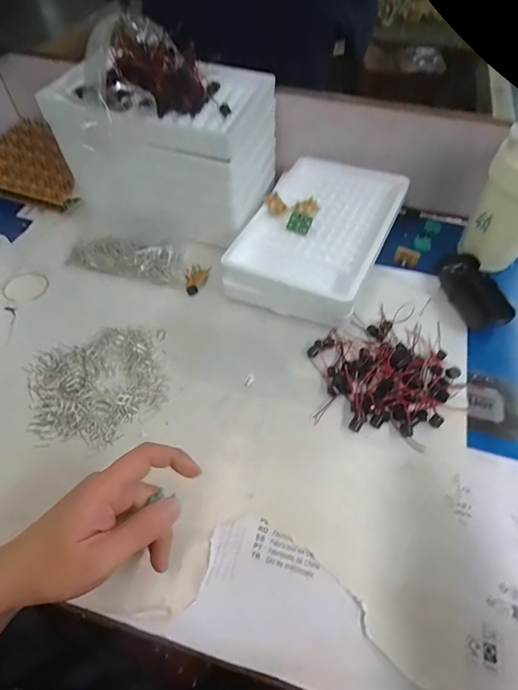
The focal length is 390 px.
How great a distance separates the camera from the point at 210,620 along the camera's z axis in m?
0.307

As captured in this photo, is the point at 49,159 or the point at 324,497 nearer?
the point at 324,497

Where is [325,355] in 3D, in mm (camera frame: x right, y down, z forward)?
(74, 11, 439)

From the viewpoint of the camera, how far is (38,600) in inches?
10.19

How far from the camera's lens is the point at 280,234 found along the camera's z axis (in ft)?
1.618

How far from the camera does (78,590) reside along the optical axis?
0.259 metres

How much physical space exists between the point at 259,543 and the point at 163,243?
0.375 metres

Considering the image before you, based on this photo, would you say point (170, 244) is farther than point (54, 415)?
Yes

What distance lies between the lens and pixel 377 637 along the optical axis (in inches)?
11.79

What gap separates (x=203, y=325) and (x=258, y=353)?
77mm

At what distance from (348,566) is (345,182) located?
0.459m

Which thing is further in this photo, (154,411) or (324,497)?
(154,411)

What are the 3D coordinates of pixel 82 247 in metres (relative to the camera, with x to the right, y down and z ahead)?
(-0.227, -0.126, 0.508)

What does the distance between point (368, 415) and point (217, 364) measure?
169 mm

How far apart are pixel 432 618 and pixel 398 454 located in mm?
130

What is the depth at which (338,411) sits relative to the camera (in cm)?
40.4

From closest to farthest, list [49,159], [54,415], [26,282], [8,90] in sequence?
[54,415] < [26,282] < [49,159] < [8,90]

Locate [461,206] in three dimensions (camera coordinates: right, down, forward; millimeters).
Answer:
(292, -199, 568)

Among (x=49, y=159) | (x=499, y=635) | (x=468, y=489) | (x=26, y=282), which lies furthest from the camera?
(x=49, y=159)

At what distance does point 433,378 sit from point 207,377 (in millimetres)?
241

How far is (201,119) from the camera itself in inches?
17.63

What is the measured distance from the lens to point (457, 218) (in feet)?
1.885

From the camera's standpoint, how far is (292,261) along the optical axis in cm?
46.8
